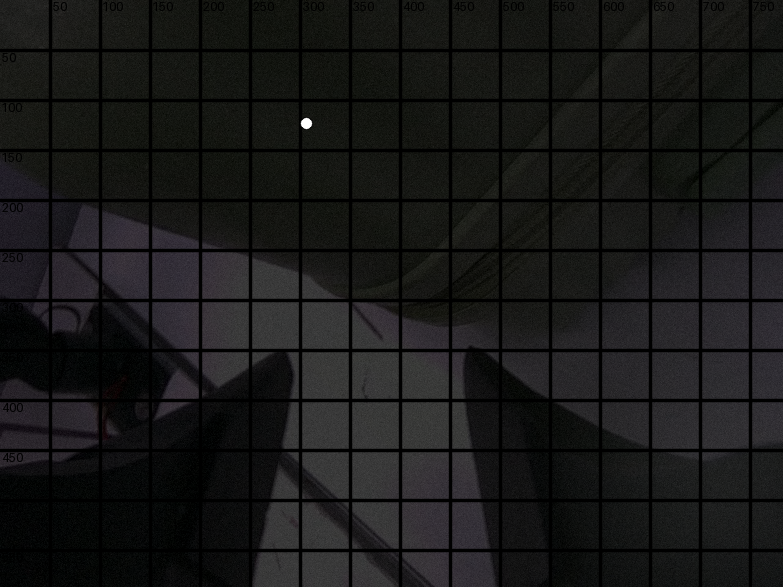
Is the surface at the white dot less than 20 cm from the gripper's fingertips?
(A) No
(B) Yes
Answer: B
